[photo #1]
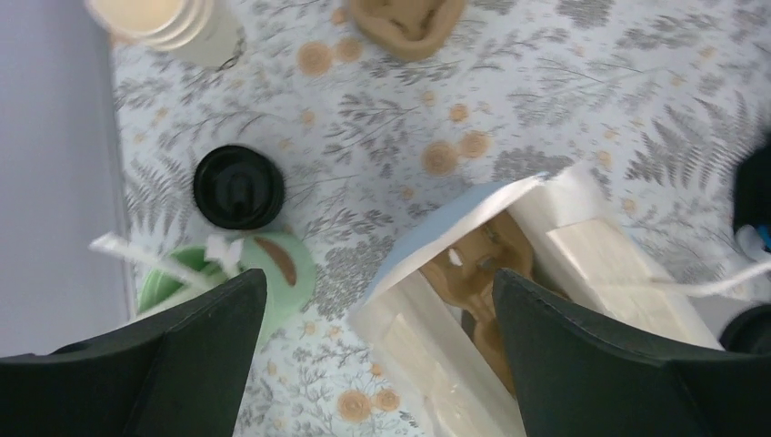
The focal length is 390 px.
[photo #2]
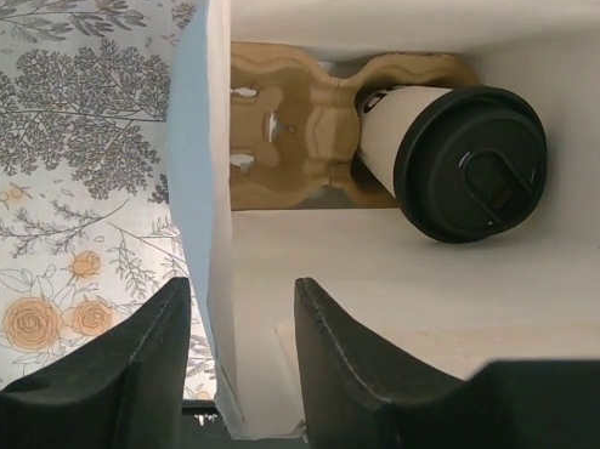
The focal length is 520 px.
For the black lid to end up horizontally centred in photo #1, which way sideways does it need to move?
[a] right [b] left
[a] right

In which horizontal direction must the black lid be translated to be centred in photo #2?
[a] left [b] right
[a] left

